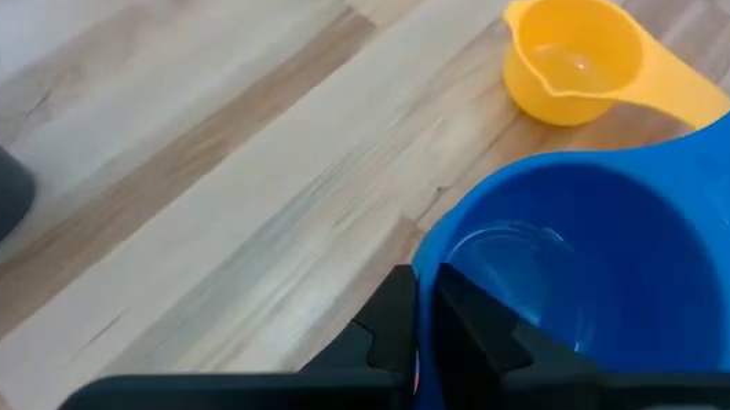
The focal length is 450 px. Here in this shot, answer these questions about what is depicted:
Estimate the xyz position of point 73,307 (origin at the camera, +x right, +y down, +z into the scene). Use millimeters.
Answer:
(-137, 48, 213)

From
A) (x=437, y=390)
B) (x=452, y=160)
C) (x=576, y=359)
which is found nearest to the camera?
(x=576, y=359)

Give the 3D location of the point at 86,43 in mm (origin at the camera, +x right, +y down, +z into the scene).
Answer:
(-169, -98, 275)

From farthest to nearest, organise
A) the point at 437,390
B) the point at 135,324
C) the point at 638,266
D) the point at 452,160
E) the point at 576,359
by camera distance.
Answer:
the point at 452,160
the point at 135,324
the point at 638,266
the point at 437,390
the point at 576,359

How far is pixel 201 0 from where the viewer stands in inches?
11.44

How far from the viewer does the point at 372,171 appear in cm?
24.5

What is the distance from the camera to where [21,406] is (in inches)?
7.70

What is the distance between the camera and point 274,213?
23.4 centimetres

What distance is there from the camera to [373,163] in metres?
0.247

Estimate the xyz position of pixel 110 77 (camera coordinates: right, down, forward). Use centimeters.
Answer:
(-14.9, -7.5, 26.5)

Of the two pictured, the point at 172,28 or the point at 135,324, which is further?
the point at 172,28

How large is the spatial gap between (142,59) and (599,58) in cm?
26.9

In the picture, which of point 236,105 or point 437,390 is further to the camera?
point 236,105

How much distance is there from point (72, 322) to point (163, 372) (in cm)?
5.0

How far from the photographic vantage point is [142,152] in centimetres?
24.6

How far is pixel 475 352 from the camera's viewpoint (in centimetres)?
6.7

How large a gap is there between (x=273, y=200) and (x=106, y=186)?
88mm

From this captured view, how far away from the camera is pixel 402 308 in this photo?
3.11 inches

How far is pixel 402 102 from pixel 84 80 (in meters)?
0.186

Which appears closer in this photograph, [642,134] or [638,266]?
[638,266]

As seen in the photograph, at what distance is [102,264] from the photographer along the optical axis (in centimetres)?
22.1

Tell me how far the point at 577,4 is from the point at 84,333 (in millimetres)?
304

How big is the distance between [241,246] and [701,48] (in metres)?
0.314
